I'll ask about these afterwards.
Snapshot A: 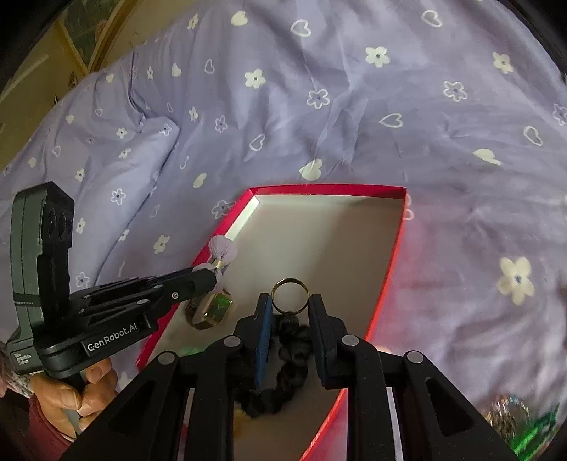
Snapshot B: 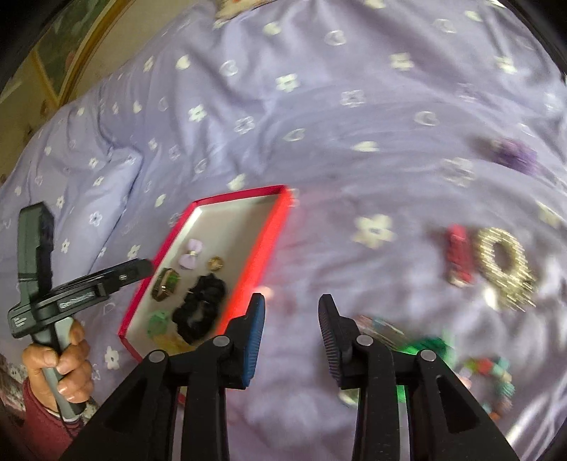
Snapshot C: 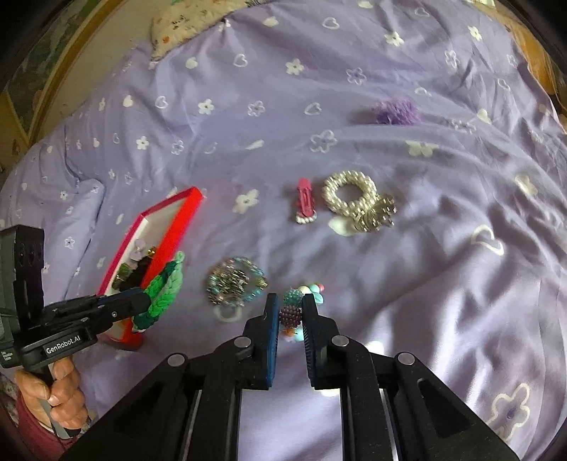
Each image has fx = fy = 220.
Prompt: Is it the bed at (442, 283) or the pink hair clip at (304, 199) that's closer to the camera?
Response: The bed

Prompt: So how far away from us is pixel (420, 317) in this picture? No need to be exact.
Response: 0.11 m

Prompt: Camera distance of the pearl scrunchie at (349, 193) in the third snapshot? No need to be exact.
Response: 0.22 m

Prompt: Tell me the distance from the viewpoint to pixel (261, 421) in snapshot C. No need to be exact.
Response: 0.10 m

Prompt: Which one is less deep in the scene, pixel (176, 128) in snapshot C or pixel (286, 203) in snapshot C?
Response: Pixel (286, 203) in snapshot C

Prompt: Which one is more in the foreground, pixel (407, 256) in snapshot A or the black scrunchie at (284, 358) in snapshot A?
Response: The black scrunchie at (284, 358) in snapshot A

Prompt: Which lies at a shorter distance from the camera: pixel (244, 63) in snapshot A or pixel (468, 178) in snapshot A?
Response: Pixel (468, 178) in snapshot A

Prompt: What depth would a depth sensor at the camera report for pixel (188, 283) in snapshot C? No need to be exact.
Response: 0.24 m

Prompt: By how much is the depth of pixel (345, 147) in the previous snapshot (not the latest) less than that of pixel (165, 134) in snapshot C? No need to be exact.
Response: 0.19 m

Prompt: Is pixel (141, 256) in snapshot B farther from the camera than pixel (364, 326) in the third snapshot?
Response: Yep

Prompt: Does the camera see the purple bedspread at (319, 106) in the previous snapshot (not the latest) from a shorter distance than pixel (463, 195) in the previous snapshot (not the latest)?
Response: Nope

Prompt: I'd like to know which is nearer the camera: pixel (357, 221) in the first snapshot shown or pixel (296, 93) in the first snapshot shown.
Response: Pixel (357, 221) in the first snapshot shown

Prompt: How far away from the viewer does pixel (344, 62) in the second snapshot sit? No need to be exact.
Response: 0.32 m

